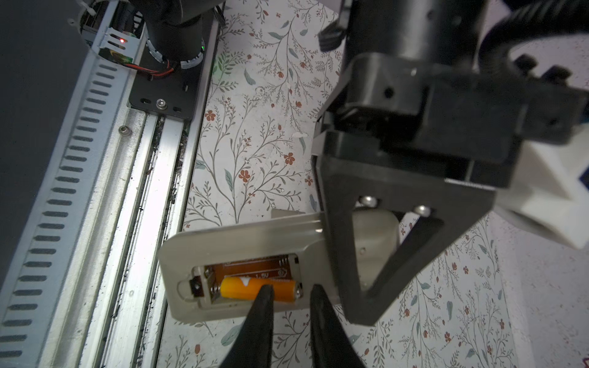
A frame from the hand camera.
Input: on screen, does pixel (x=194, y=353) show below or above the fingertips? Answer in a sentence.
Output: In the photo, pixel (x=194, y=353) is below the fingertips.
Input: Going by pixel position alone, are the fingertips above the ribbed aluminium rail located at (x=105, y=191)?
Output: No.
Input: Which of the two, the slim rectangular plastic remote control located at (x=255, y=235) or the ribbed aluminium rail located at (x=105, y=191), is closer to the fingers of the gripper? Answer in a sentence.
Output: The slim rectangular plastic remote control is closer.
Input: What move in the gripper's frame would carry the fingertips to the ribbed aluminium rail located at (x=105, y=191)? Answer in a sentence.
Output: Go 20.0 cm to the left, 2.4 cm down and 13.4 cm forward.
